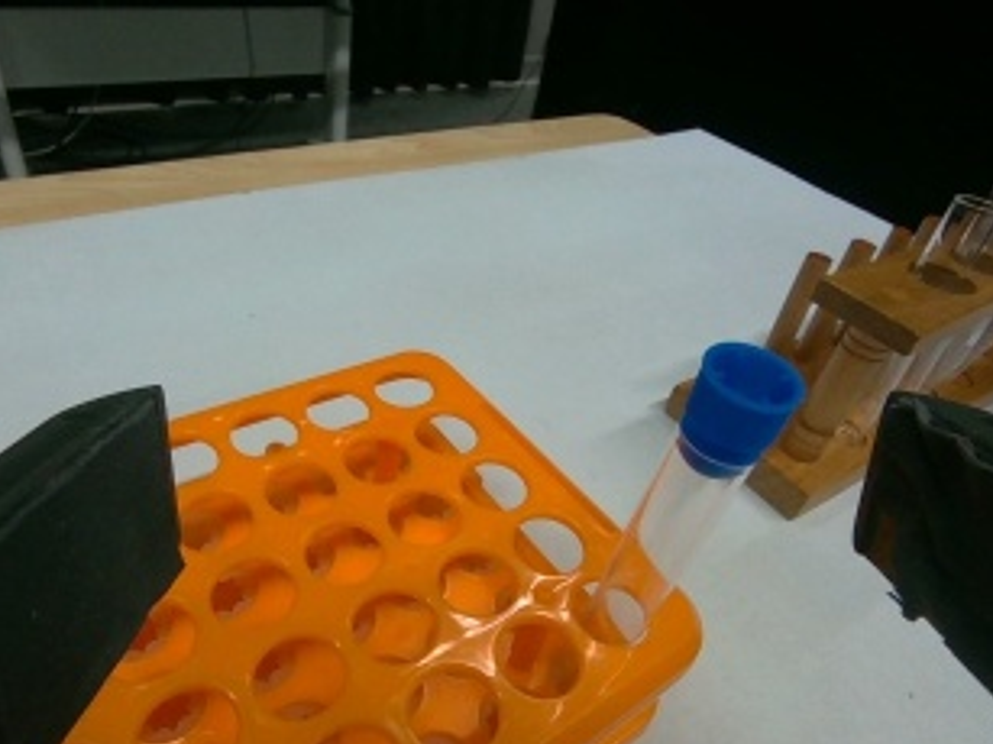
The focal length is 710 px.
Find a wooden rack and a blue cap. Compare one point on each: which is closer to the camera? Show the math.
Wooden rack: pixel (894, 321), depth ≈ 21.1 cm
Blue cap: pixel (748, 396), depth ≈ 11.2 cm
Depths: 11.2 < 21.1
Closer: blue cap
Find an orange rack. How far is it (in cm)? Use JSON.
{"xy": [367, 645], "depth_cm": 15.3}
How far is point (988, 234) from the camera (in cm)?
23.9
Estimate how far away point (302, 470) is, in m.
0.185
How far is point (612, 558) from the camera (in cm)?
15.0
